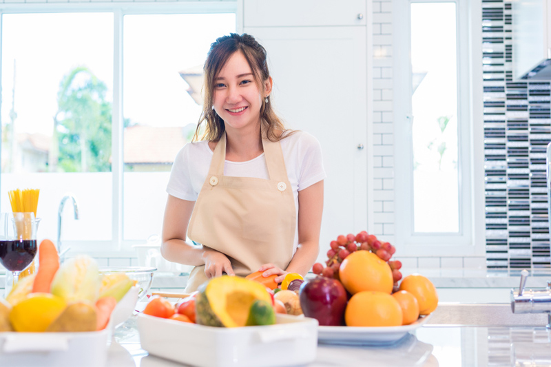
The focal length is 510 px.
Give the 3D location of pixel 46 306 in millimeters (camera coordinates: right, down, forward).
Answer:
(-271, 146, 603)

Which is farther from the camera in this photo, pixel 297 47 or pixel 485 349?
pixel 297 47

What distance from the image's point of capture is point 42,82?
340 centimetres

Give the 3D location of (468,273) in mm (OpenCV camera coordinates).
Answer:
(1028, 482, 2723)

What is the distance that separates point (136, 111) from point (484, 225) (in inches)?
92.9

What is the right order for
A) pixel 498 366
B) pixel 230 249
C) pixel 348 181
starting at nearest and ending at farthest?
1. pixel 498 366
2. pixel 230 249
3. pixel 348 181

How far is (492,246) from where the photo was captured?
3.15m

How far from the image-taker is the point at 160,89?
3.40 meters

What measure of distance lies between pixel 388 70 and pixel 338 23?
2.10ft

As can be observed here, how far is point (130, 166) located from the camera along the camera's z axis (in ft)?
11.1

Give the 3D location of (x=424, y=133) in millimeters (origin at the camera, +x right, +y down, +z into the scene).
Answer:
(960, -319, 3281)

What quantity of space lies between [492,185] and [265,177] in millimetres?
2062

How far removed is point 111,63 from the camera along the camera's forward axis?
340 cm

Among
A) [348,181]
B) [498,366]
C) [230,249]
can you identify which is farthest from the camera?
[348,181]

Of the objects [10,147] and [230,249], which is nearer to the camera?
[230,249]

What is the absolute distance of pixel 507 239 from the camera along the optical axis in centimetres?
314

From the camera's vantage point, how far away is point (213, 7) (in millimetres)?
3379

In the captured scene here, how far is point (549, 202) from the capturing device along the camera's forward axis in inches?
44.9

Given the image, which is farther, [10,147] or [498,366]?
[10,147]

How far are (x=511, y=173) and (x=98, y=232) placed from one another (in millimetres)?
2665

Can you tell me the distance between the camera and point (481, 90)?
317 cm

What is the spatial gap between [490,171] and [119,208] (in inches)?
93.1

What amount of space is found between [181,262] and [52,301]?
1.03 meters
